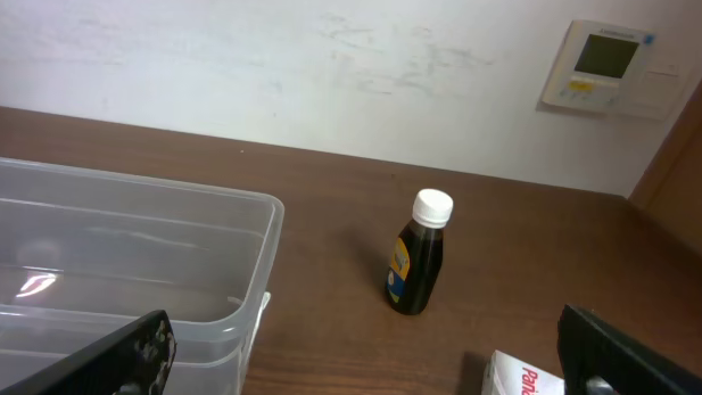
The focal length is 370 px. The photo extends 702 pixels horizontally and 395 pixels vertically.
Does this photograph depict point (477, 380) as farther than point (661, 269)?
No

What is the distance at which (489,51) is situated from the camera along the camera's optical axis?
1.867 feet

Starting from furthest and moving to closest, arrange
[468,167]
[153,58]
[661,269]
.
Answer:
[468,167]
[153,58]
[661,269]

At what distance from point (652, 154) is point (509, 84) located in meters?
0.32

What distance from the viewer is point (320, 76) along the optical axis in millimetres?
578

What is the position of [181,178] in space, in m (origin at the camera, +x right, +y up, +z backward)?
(-0.225, 0.026, -0.489)

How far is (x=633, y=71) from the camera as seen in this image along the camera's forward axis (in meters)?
0.59

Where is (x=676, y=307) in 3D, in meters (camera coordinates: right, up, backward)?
(0.379, -0.129, -0.426)

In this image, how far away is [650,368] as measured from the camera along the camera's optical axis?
0.206ft

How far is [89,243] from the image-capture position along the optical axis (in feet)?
0.97

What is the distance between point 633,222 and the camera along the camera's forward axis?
0.61 m

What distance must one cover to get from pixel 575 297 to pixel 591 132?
37.0 centimetres

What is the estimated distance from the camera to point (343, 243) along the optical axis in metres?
0.42

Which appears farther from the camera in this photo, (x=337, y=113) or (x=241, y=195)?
(x=337, y=113)

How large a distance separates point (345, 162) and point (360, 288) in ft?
0.99

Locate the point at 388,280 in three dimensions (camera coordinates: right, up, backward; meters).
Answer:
(0.035, -0.077, -0.343)

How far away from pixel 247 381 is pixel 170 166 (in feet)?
1.16

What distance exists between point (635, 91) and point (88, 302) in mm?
796

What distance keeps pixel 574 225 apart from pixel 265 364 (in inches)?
19.88

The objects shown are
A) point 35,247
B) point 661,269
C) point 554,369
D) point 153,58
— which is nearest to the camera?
point 554,369

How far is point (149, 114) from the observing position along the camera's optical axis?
597 mm

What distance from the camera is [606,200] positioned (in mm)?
675

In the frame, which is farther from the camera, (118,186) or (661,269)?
(661,269)
